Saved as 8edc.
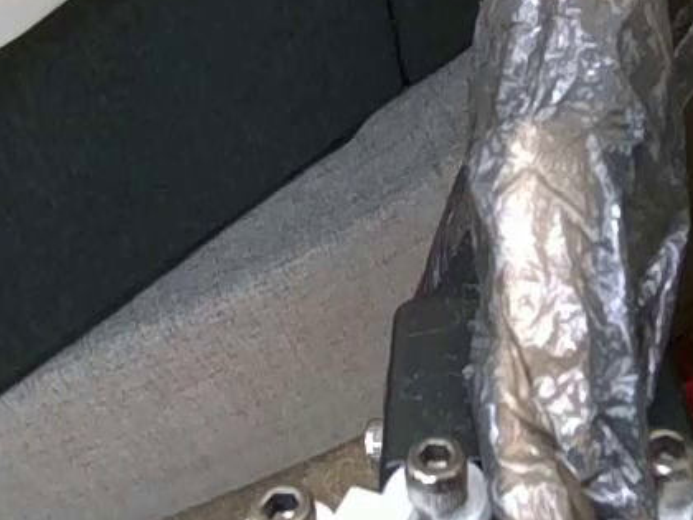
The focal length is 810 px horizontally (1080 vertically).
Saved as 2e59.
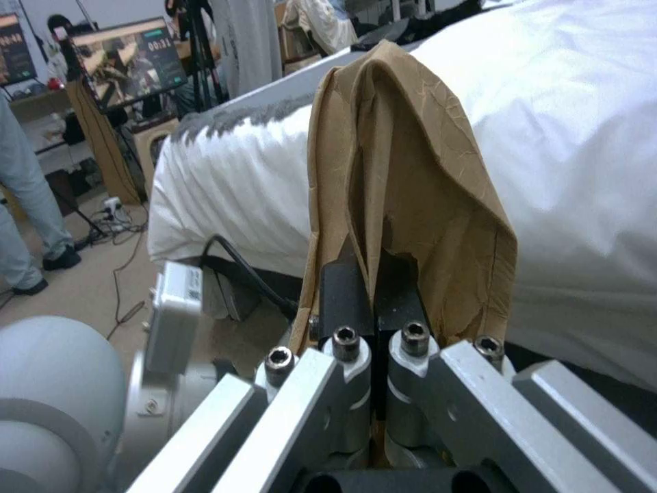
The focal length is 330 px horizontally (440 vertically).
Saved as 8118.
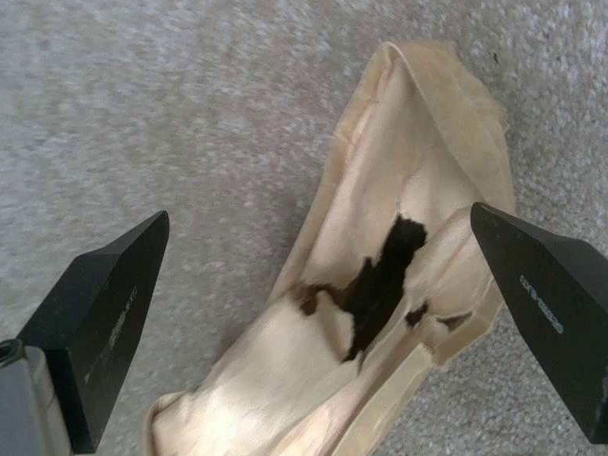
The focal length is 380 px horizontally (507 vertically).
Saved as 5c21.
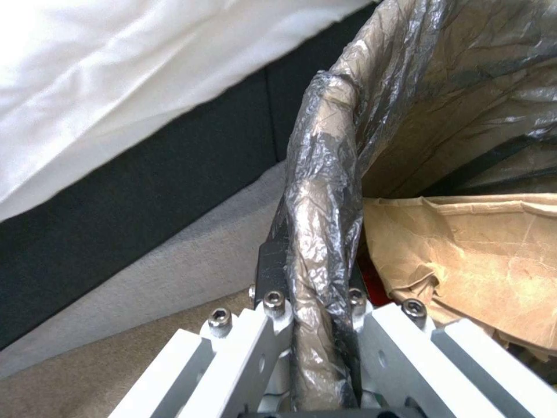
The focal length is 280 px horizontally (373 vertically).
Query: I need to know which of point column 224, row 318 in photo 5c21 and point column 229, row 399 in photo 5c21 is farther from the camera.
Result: point column 224, row 318 in photo 5c21
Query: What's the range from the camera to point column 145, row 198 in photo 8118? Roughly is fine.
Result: 205 millimetres
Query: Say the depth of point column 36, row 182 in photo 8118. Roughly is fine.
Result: 209 millimetres
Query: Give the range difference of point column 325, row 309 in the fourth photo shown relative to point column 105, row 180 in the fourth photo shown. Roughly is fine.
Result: -225 millimetres
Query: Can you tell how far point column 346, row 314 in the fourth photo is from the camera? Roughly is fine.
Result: 96 millimetres
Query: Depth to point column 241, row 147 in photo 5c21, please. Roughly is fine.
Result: 391 millimetres
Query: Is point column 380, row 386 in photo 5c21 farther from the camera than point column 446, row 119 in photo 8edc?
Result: nope
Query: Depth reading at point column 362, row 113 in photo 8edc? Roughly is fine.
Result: 434 millimetres
